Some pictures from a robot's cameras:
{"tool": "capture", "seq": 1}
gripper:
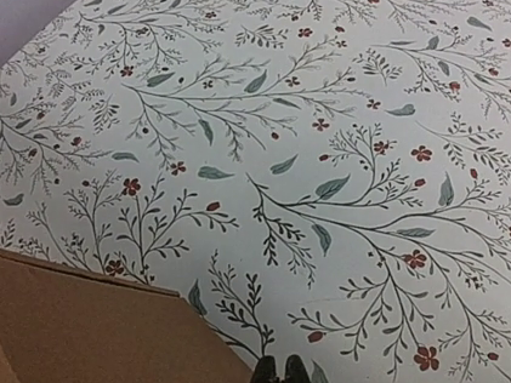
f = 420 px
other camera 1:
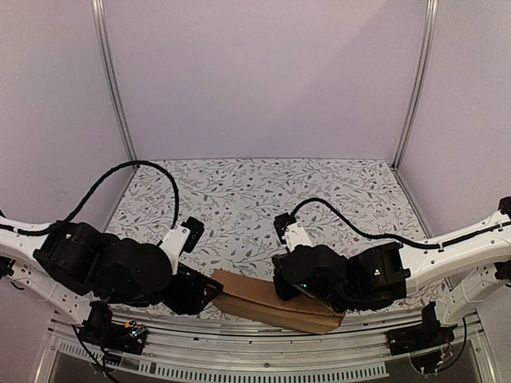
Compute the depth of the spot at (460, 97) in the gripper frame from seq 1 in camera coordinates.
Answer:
13.9 in
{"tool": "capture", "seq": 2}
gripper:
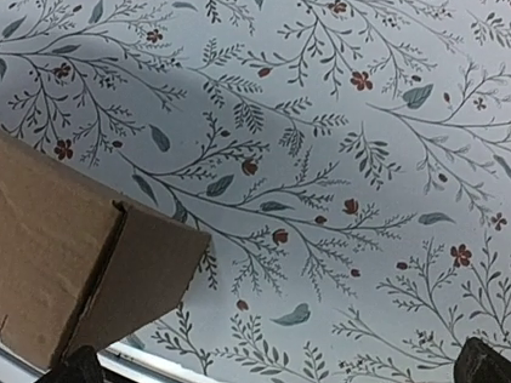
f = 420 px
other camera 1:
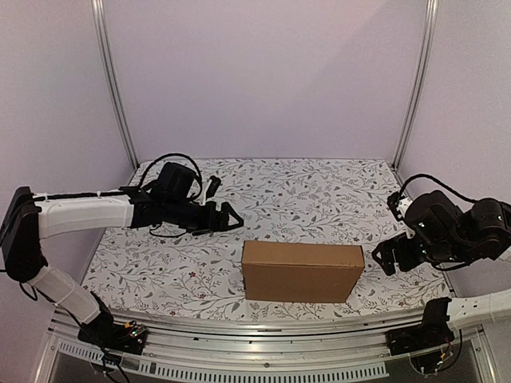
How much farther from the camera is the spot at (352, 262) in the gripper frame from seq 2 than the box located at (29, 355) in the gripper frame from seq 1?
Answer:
7.4 in
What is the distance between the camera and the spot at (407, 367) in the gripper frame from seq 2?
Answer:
11.0 in
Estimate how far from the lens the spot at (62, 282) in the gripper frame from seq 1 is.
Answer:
6.4 in
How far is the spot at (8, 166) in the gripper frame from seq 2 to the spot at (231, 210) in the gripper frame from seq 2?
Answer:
7.7 in
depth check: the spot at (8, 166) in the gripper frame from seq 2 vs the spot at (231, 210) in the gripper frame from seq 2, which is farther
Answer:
the spot at (231, 210) in the gripper frame from seq 2
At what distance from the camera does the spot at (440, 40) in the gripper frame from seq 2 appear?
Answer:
12.9 in
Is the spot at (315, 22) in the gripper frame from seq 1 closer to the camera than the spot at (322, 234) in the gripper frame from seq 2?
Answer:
no
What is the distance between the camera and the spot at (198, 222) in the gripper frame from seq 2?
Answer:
11.9 in
